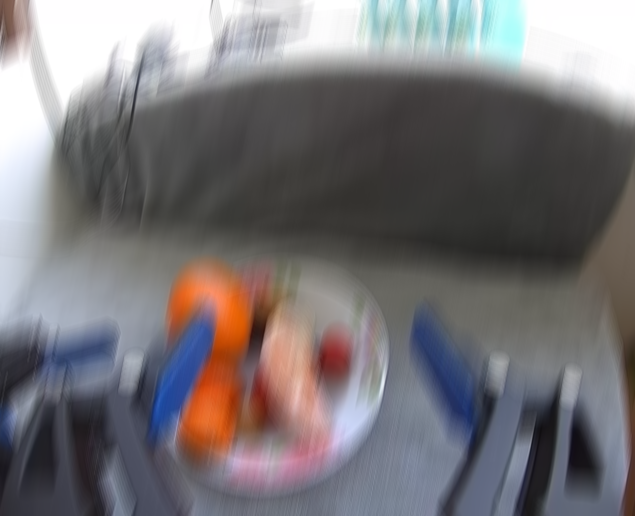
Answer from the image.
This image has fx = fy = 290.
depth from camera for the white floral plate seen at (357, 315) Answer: approximately 22cm
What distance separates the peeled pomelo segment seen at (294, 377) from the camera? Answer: approximately 17cm
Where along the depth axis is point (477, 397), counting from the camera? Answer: approximately 7cm
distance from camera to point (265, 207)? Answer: approximately 33cm
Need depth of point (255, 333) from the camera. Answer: approximately 24cm
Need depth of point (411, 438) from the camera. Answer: approximately 17cm
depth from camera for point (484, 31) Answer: approximately 35cm
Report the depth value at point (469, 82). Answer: approximately 18cm
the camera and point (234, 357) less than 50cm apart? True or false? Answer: true
